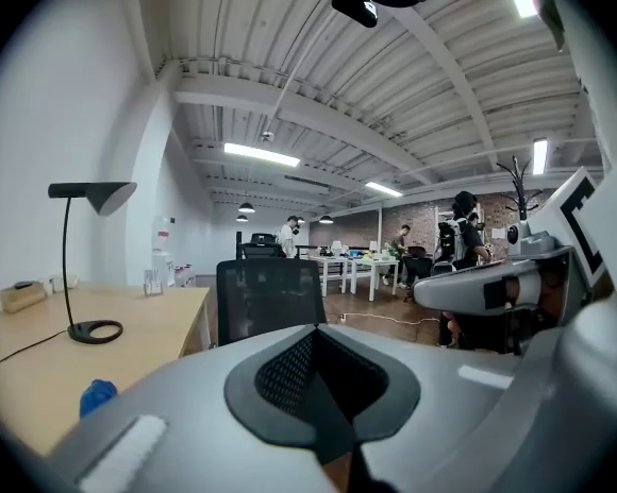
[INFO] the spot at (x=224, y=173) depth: 4.05 meters
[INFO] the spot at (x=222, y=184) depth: 4.33 meters
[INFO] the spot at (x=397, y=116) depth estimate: 1.83 meters
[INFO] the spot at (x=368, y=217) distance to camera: 5.65 meters
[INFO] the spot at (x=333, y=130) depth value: 1.95 meters
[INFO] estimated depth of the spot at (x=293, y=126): 2.36 meters
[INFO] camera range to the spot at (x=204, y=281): 3.64 meters
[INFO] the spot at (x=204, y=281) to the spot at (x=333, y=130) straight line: 4.23 meters
